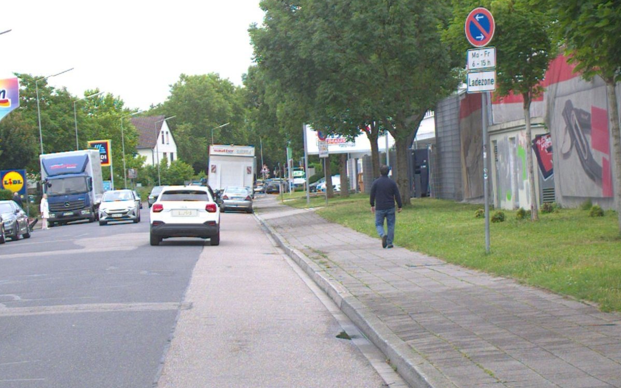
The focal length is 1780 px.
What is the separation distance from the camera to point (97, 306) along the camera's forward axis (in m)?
22.3

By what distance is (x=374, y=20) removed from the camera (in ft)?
188

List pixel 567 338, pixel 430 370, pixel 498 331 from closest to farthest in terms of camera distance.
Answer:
pixel 430 370
pixel 567 338
pixel 498 331

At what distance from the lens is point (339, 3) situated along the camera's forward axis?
5962 centimetres

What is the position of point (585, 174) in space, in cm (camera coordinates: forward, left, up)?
(4560, -701, 49)

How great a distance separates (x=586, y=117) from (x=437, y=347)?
100 feet

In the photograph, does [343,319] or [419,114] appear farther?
[419,114]

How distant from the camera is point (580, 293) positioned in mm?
18915

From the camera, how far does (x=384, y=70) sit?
5776 cm

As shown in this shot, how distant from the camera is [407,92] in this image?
5830 centimetres

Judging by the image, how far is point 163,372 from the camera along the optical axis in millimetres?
14323

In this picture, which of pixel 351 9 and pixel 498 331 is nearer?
pixel 498 331

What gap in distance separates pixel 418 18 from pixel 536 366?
148 ft

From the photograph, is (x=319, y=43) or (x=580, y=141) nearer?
(x=580, y=141)

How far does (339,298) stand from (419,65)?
34657mm

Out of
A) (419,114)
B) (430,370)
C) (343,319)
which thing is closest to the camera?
(430,370)

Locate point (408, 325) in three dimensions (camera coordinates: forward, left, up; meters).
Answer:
(17.24, -0.95, -1.26)

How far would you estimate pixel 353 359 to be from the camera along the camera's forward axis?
613 inches

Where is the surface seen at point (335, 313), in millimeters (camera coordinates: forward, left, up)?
(20831, -297, -1395)

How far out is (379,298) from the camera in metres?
21.0

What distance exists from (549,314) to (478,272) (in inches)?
329

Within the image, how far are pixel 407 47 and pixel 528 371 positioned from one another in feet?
149

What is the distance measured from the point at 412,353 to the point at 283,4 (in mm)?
47346
